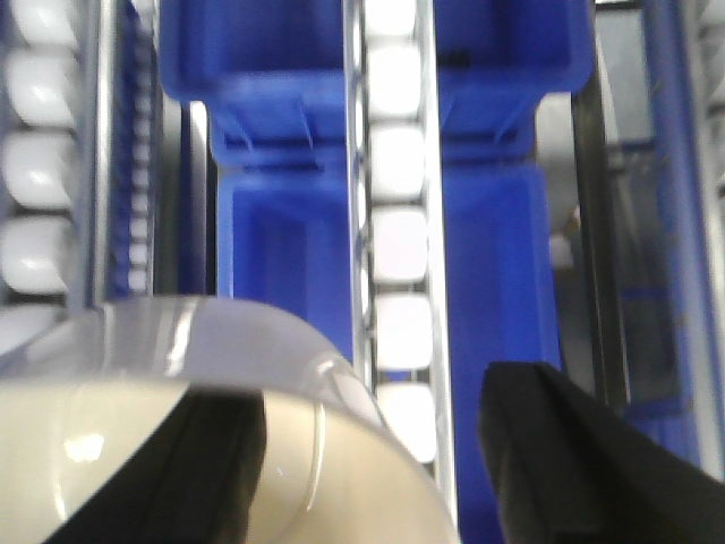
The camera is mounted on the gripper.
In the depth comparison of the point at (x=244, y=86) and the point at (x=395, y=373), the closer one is the point at (x=395, y=373).
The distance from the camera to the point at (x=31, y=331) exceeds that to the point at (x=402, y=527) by 7.8 centimeters.
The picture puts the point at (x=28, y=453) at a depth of 14.7 centimeters.
